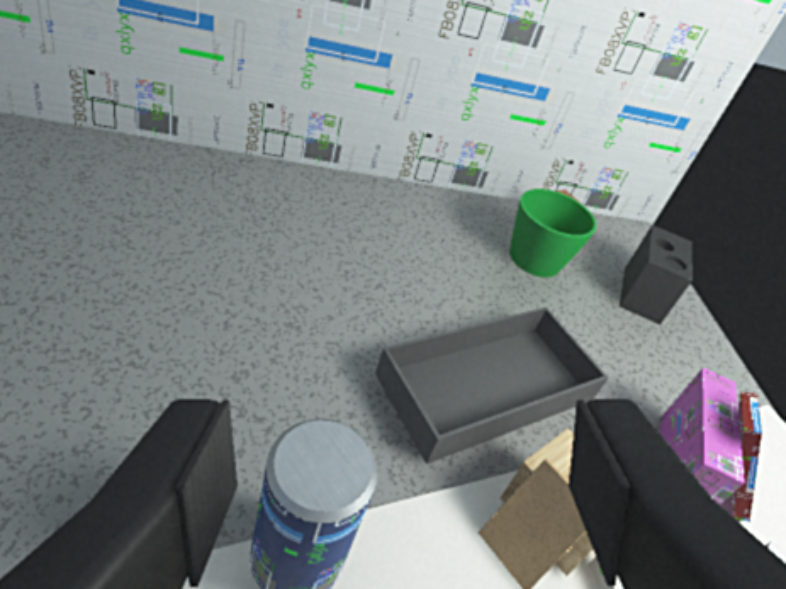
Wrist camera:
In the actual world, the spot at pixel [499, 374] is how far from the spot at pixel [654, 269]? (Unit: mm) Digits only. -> 247
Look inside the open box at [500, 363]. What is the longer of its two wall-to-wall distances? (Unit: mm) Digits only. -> 201
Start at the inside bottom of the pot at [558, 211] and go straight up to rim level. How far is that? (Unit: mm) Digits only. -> 75
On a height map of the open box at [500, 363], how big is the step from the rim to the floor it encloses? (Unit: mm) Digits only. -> 34
